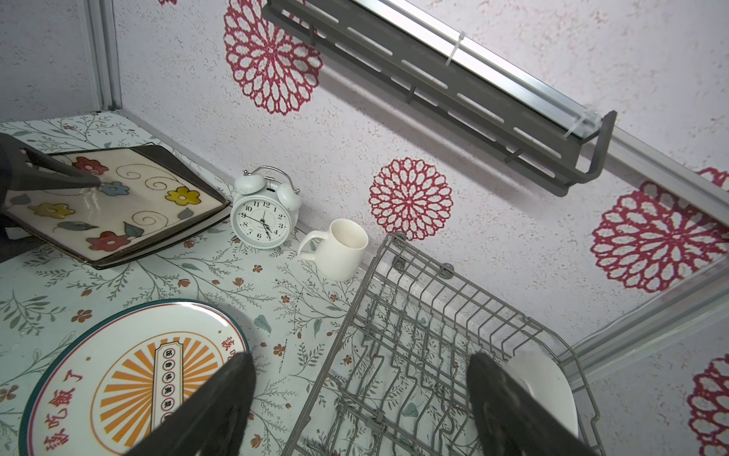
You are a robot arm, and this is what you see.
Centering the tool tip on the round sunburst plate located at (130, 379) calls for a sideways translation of 25 centimeters to the left.
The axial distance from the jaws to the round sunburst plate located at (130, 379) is 11 centimeters.
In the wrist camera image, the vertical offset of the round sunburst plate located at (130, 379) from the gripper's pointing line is 17 centimeters down.
